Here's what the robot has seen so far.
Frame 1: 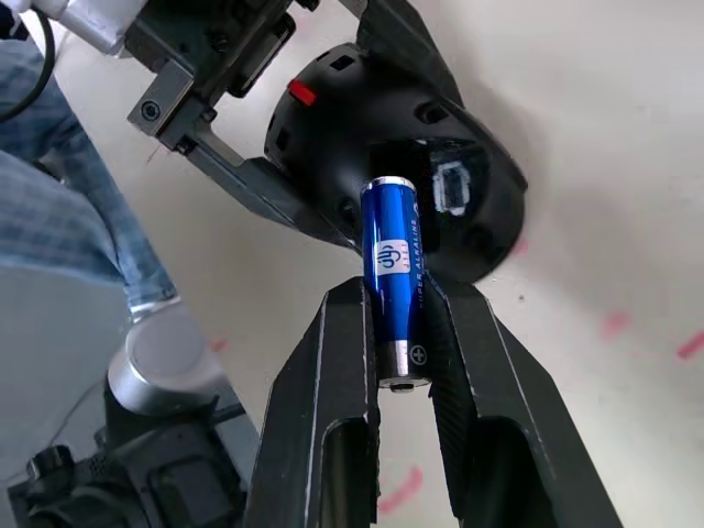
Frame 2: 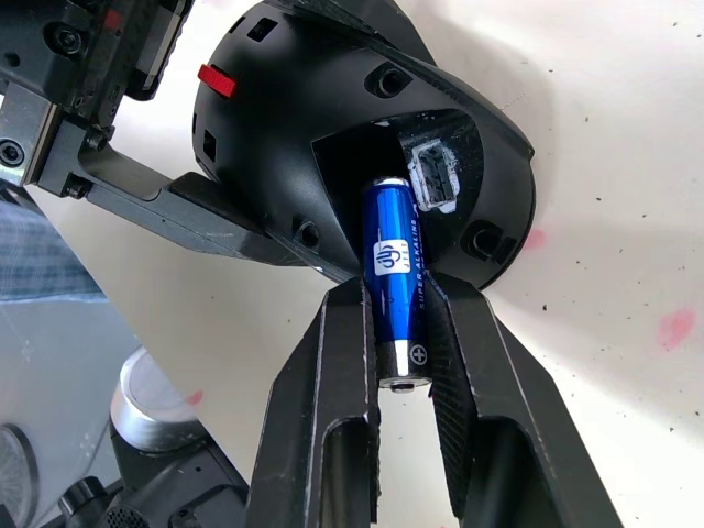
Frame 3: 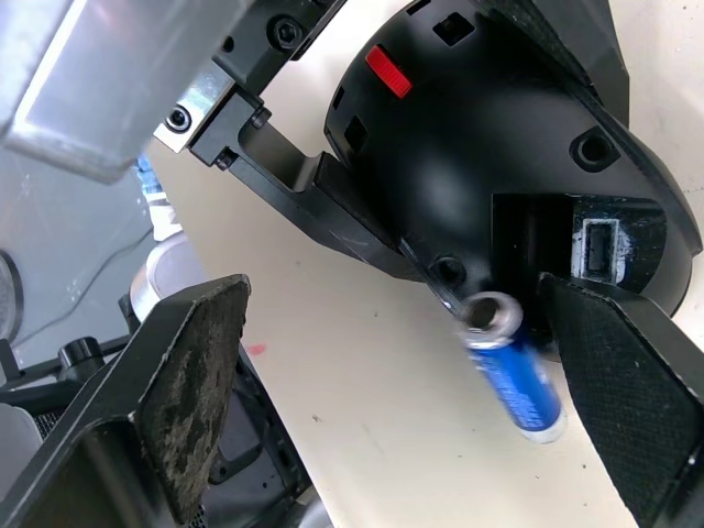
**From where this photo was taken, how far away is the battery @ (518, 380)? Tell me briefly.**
Approximately 95 millimeters.

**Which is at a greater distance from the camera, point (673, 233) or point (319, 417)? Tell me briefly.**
That's point (319, 417).

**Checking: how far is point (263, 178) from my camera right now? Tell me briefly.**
I'd estimate 101 millimeters.

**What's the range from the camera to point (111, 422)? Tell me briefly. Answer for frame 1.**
341 millimeters from the camera.

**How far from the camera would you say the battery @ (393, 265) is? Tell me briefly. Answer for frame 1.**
About 94 millimeters.

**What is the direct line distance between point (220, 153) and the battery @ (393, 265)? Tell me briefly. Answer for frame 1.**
About 79 millimeters.

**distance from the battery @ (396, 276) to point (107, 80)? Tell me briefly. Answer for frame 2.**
84 millimeters

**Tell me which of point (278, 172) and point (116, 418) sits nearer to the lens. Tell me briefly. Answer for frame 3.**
Should be point (116, 418).

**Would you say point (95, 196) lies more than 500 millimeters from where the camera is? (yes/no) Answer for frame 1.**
Yes

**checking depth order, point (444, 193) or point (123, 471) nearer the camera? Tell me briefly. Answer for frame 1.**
Looks like point (444, 193).

